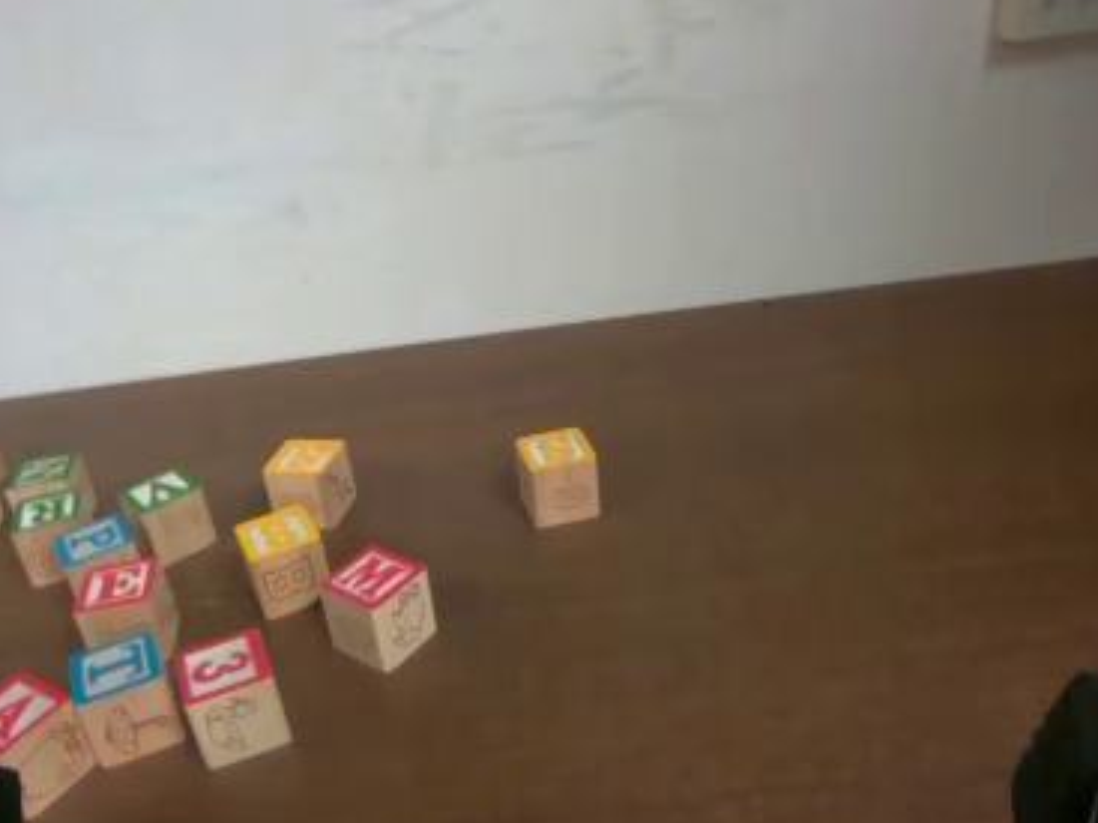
Input: What's the depth to the block at (x=225, y=683)?
Output: 326 mm
Input: What's the depth to the cube at (x=121, y=683)?
Output: 330 mm
Input: the cube at (x=121, y=683) how wide
Output: 31 mm
Input: narrower than 19 mm, the block at (x=225, y=683)?
Output: no
Input: how far is it the block at (x=225, y=683) to the cube at (x=121, y=683)
Output: 37 mm
